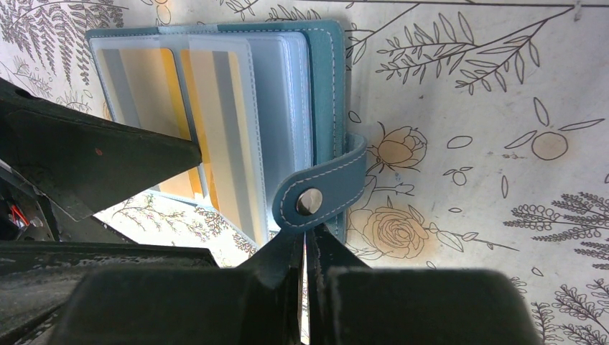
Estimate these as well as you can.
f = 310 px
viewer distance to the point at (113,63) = 16.5 cm
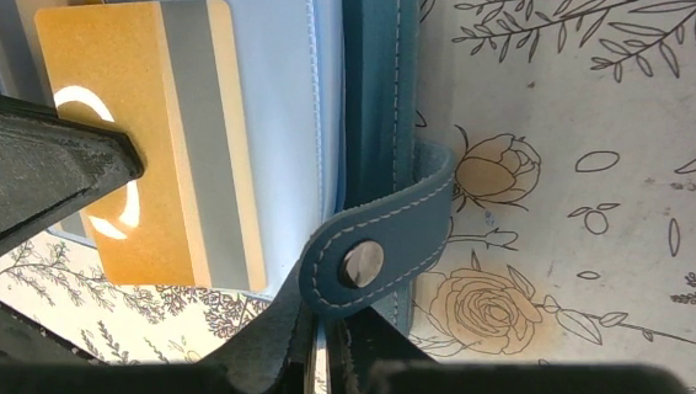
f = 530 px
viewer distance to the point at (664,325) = 11.9 cm
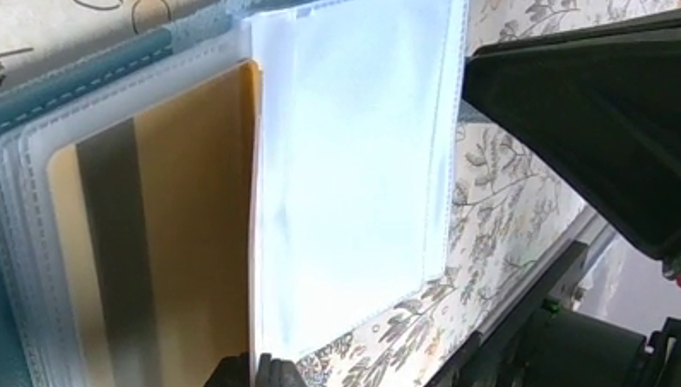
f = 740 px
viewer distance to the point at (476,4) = 26.6 cm
